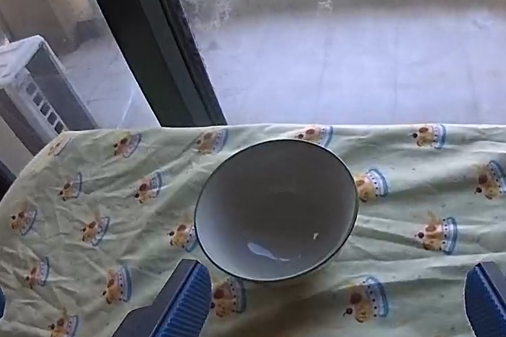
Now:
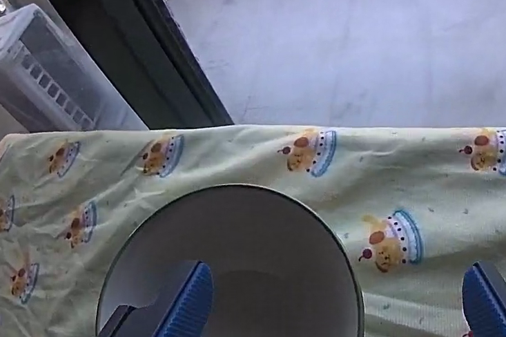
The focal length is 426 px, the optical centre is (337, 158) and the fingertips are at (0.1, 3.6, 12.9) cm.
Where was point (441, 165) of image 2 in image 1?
[398, 143]
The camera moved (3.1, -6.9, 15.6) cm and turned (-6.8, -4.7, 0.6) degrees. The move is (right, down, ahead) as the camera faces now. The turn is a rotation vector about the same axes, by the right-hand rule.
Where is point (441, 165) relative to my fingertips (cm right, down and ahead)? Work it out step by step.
Match in image 1: (398, 143)
Lens distortion: small
With the camera's turn undone = (398, 143) rotated by (6.8, 4.7, -0.6) degrees = (435, 90)
Shift in y = 90 - 165 = -75 px
Pixels from centre = 90 - 158 = -68 px
Depth = (focal length · move down - pixels from centre · move ahead) / shift = (426 · (-6.9) - (-68) · 15.6) / (-75) = (-2939.4 - (-1060.8)) / (-75) = -1878.6 / (-75) = 25.0 cm
Right of the camera ≈ 6.3 cm
Down from the camera ≈ 0.4 cm
From the fingertips = (right, down, depth) - fingertips = (6.3, 0.4, 25.0) - (0.1, 3.6, 12.9) = (6.2, -3.2, 12.1) cm
Would closing now pinch that exact spot? no
